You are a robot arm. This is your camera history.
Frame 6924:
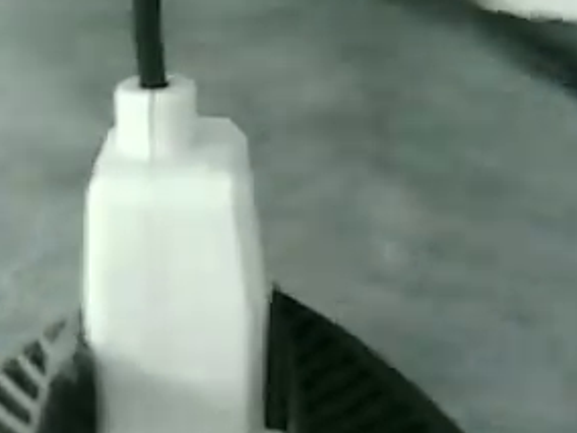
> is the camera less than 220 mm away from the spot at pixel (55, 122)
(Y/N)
Y
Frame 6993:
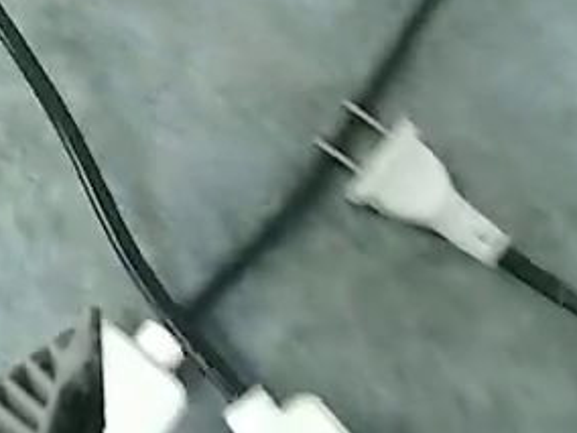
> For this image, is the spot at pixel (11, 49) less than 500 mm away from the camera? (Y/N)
Y
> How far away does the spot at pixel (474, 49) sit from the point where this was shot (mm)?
251 mm
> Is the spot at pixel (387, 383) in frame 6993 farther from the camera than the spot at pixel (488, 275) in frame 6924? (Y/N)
Y
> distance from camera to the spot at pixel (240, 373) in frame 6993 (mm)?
226 mm
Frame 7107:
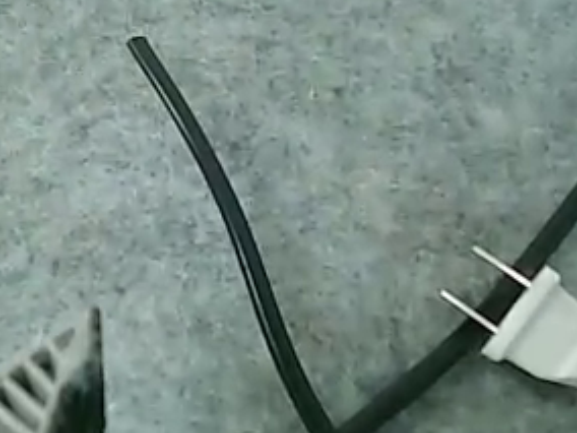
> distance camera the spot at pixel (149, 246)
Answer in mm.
227 mm
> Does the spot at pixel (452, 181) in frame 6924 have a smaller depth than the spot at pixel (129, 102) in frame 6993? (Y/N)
Y
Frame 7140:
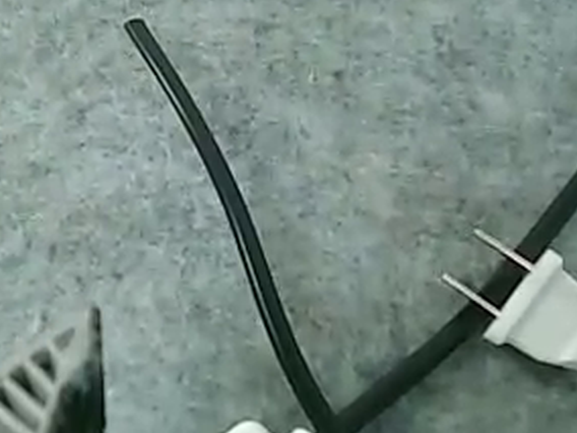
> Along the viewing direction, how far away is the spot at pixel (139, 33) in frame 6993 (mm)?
245 mm
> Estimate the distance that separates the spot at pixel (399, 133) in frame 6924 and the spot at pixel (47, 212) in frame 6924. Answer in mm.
61 mm
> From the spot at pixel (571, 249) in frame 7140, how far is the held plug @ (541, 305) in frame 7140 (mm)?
18 mm
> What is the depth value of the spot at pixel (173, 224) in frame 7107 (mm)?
230 mm
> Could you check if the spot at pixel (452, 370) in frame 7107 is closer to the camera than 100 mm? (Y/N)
N
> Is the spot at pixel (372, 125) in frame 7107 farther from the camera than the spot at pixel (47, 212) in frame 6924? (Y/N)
Y
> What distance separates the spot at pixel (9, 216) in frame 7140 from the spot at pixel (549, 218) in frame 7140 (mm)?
133 mm
